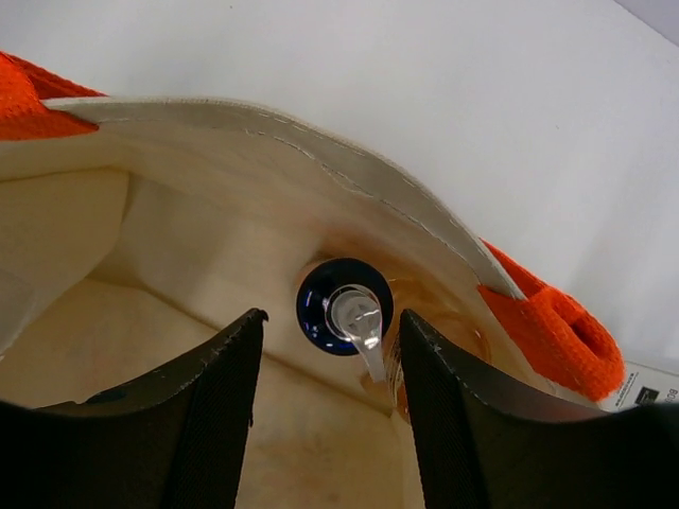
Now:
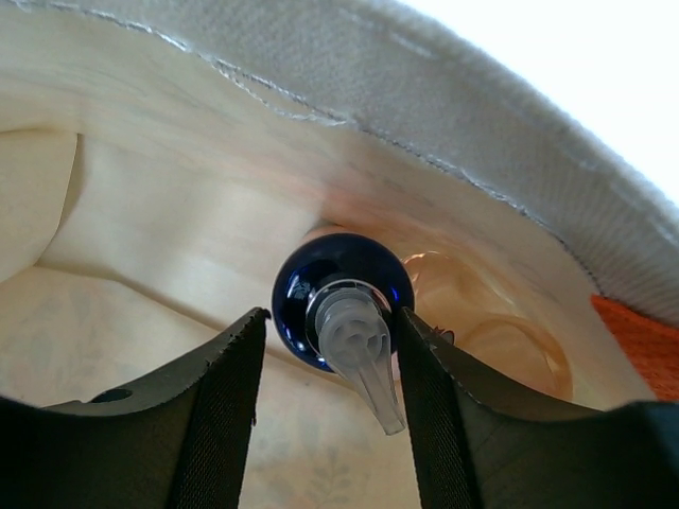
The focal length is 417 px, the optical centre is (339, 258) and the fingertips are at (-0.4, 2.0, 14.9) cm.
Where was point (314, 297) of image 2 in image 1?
[329, 300]
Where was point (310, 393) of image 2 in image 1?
[300, 391]
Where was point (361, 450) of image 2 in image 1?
[341, 436]
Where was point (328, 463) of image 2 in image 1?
[315, 444]
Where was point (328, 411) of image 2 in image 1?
[315, 406]
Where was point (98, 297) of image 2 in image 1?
[132, 305]
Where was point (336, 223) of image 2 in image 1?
[331, 254]
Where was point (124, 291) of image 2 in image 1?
[153, 301]
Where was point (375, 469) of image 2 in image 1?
[352, 450]
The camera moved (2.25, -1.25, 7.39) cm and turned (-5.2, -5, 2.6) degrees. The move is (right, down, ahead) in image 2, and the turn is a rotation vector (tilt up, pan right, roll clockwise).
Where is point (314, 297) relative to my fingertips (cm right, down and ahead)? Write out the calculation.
Match in image 1: (329, 300)
Lens distortion: small
Without the rotation = (329, 300) rotated by (5.2, 5, -2.6) degrees = (366, 262)
Disparity in x = 366 − 314 = 52 px
Pixels from centre = 366 − 339 = 27 px
Depth = (focal length × move right − pixels from centre × move ahead) / disparity = (417 × 2.25 − 27 × 7.39) / 52 = (938.25 − 199.53) / 52 = 738.72 / 52 = 14.2 cm
Right of the camera = (x − centre x) × depth / focal length = (314 − 339) × 14.2 / 417 = -0.9 cm
Down from the camera = (y − centre y) × depth / focal length = (297 − 258) × 14.2 / 417 = 1.3 cm
Offset = (right, down, depth) − fingertips = (-0.9, 1.3, 14.2) − (-0.4, 2.0, 14.9) = (-0.5, -0.7, -0.7) cm
Between the fingers? yes
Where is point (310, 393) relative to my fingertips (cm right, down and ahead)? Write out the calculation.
Match in image 1: (300, 391)
Lens distortion: small
Without the rotation = (300, 391) rotated by (5.2, 5, -2.6) degrees = (342, 351)
Disparity in y = 351 − 393 = -42 px
Pixels from centre = 351 − 258 = 93 px
Depth = (focal length × move down − pixels from centre × move ahead) / disparity = (417 × (-1.25) − 93 × 7.39) / (-42) = (-521.25 − 687.27) / (-42) = -1208.52 / (-42) = 28.8 cm
Right of the camera = (x − centre x) × depth / focal length = (310 − 339) × 28.8 / 417 = -2.0 cm
Down from the camera = (y − centre y) × depth / focal length = (393 − 258) × 28.8 / 417 = 9.3 cm
Offset = (right, down, depth) − fingertips = (-2.0, 9.3, 28.8) − (-0.4, 2.0, 14.9) = (-1.6, 7.3, 13.9) cm
Between the fingers? no
